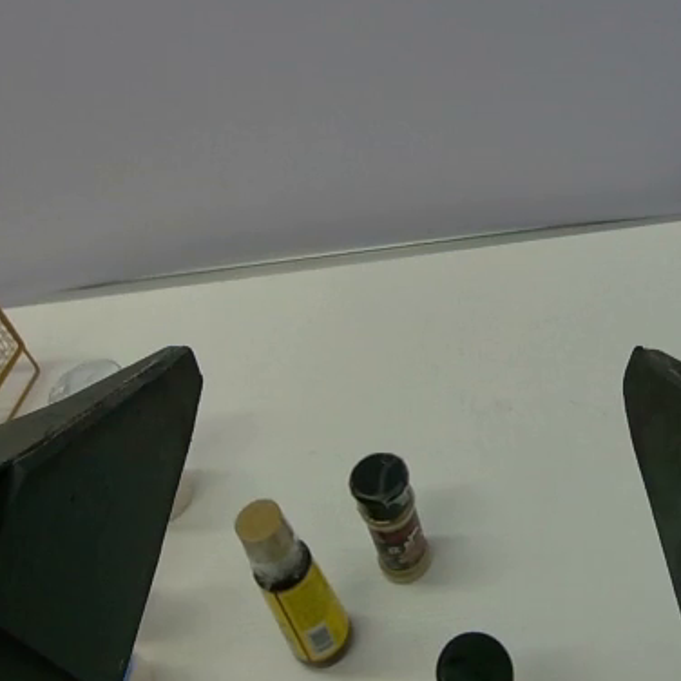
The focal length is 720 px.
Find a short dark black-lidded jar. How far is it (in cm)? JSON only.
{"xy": [475, 667], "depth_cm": 37.0}
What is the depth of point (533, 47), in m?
0.714
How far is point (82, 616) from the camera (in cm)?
9.8
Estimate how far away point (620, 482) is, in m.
0.553
